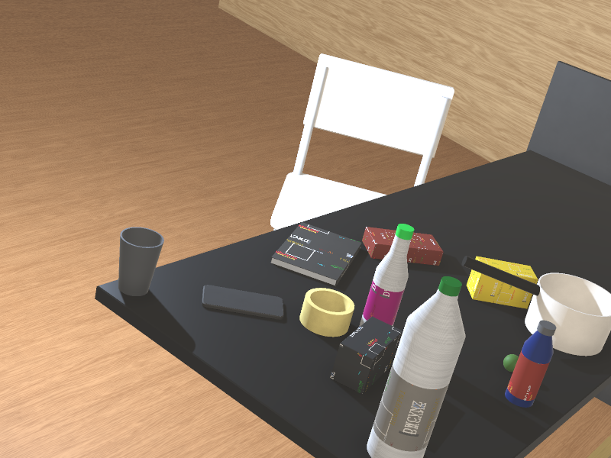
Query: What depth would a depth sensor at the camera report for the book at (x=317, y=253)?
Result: 6.6 feet
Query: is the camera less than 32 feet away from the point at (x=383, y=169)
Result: yep
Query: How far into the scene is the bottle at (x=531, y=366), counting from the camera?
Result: 5.4 feet
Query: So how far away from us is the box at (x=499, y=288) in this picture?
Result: 6.6 feet
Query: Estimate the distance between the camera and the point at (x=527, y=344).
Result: 5.4 feet
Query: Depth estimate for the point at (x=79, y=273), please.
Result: 10.1 feet
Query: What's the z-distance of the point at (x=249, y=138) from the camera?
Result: 14.9 feet
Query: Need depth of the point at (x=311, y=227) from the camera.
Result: 7.0 feet
